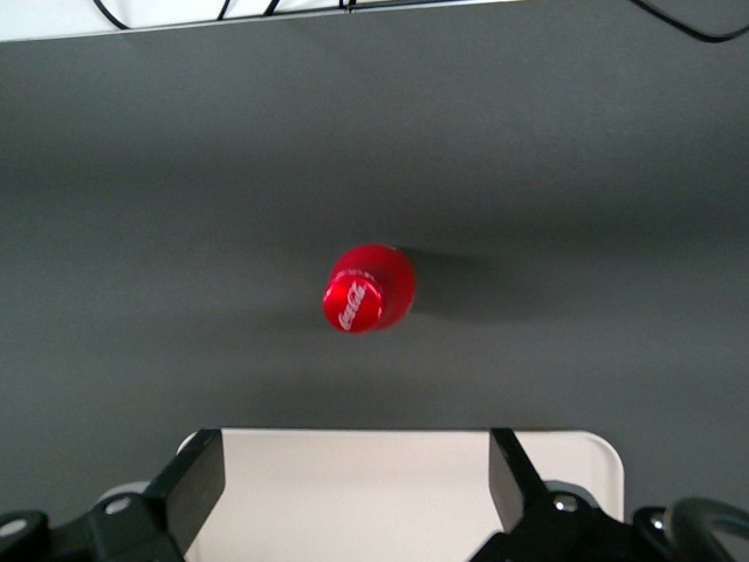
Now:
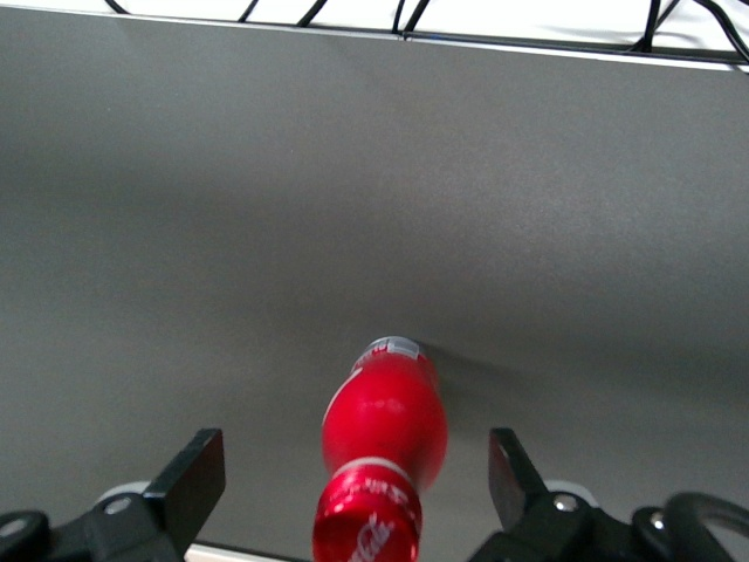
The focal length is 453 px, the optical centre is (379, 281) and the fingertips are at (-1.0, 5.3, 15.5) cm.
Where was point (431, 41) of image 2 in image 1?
[371, 10]
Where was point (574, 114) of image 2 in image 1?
[490, 48]
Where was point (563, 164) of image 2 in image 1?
[488, 89]
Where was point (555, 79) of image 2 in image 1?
[472, 23]
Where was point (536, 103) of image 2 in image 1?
[460, 45]
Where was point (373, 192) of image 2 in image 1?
[346, 137]
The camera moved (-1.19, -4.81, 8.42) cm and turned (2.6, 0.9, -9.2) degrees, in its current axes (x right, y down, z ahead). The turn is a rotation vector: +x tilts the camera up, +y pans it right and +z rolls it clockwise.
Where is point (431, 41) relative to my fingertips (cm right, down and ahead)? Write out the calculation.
In image 1: (371, 10)
Lens distortion: small
With the camera's turn undone = (371, 10) rotated by (-2.6, -0.9, 9.2) degrees = (405, 39)
Disparity in x = 405 - 431 = -26 px
Pixels from centre = 405 - 379 = 26 px
Depth = (focal length · move right - pixels from centre · move ahead) / disparity = (453 · (-1.19) - 26 · 8.42) / (-26) = (-539.07 - 218.92) / (-26) = -757.99 / (-26) = 29.2 cm
Right of the camera ≈ 3.3 cm
Down from the camera ≈ -15.7 cm
From the fingertips = (right, down, depth) - fingertips = (3.3, -15.7, 29.2) - (-1.0, 5.3, 15.5) = (4.3, -21.0, 13.7) cm
If I closed now, would that point be between the fingertips? no
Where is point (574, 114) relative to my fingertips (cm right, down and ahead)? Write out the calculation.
In image 1: (490, 48)
Lens distortion: small
With the camera's turn undone = (490, 48) rotated by (-2.6, -0.9, 9.2) degrees = (514, 94)
Disparity in x = 514 - 574 = -60 px
Pixels from centre = 514 - 379 = 135 px
Depth = (focal length · move right - pixels from centre · move ahead) / disparity = (453 · (-1.19) - 135 · 8.42) / (-60) = (-539.07 - 1136.7) / (-60) = -1675.77 / (-60) = 27.9 cm
Right of the camera ≈ 12.1 cm
Down from the camera ≈ -10.5 cm
From the fingertips = (right, down, depth) - fingertips = (12.1, -10.5, 27.9) - (-1.0, 5.3, 15.5) = (13.1, -15.8, 12.4) cm
If I closed now, would that point be between the fingertips? no
